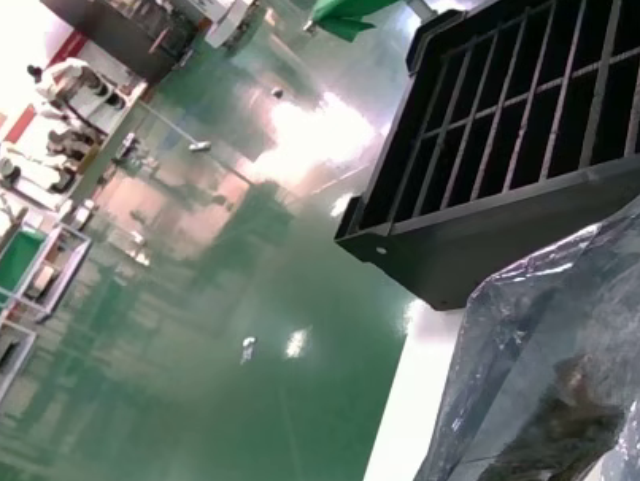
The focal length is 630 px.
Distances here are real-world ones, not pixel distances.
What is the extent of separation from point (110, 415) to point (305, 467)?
2.070 m

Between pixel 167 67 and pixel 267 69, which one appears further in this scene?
pixel 167 67

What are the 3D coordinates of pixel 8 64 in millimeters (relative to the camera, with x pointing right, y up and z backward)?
(-3334, 1887, -7192)

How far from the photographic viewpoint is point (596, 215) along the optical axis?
46.9 centimetres

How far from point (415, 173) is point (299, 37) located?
15.647 feet

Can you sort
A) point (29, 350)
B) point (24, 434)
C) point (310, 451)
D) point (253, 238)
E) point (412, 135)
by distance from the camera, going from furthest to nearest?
point (29, 350)
point (24, 434)
point (253, 238)
point (310, 451)
point (412, 135)

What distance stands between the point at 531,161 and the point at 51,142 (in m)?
4.590

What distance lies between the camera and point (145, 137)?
735.1cm

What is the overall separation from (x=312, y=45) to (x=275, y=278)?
233.2 centimetres

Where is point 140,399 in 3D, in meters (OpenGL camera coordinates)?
(-1.026, -0.917, -3.645)

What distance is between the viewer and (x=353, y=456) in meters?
2.076

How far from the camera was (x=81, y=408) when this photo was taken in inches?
169.40

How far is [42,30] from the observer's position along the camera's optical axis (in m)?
7.308

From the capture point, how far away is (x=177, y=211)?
512.2 cm

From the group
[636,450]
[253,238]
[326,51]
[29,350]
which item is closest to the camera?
[636,450]

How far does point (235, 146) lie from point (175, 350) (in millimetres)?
1806

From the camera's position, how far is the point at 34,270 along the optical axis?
602.7 centimetres

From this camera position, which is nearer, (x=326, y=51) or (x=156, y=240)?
(x=326, y=51)

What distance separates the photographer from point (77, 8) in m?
7.137

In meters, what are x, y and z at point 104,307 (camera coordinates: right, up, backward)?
(-1.749, -0.552, -5.251)

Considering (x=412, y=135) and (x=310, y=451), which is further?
(x=310, y=451)

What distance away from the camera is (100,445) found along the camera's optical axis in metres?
3.712

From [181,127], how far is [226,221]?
2586 millimetres
